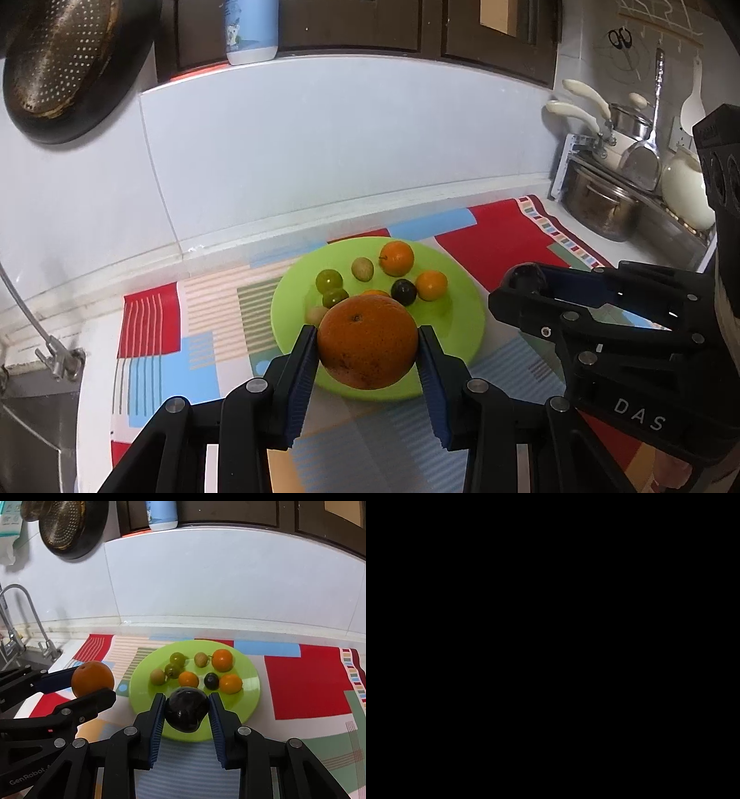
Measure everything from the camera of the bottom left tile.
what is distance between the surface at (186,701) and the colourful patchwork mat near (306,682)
Best guess: 29.1 centimetres.
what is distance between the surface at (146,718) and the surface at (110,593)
Best guess: 37.1 centimetres.
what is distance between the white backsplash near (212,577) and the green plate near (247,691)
Best guess: 21.9 centimetres.
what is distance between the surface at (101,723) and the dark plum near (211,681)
Best guess: 19.5 centimetres.
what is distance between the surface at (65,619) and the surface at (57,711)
Best guess: 48.7 centimetres.
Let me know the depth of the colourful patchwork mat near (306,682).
It's roughly 27.2 centimetres from the lens.
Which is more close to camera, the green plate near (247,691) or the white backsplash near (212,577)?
The green plate is nearer.
